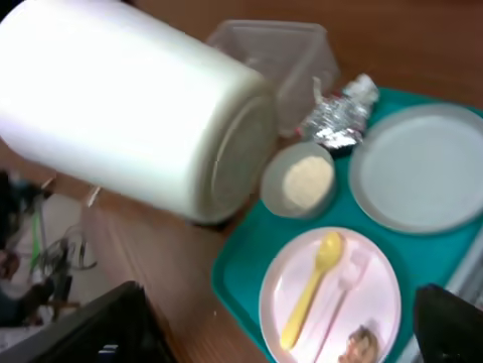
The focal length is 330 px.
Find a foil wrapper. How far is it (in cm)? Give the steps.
Location: (334, 126)
Edges: (316, 103), (367, 119)
Size in pixels = √((367 − 316)² + (119 − 103)²) = 53 px
Real size ≈ 8.0 cm
Distance from the camera = focal length × real size ÷ size in pixels = 330 × 8.0 ÷ 53 = 49.8 cm
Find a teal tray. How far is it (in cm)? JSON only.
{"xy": [426, 256], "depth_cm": 38.0}
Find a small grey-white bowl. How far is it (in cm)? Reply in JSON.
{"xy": [305, 149], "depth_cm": 50.8}
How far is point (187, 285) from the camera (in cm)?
55.9
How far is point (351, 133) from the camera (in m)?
0.47
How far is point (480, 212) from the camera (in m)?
0.37
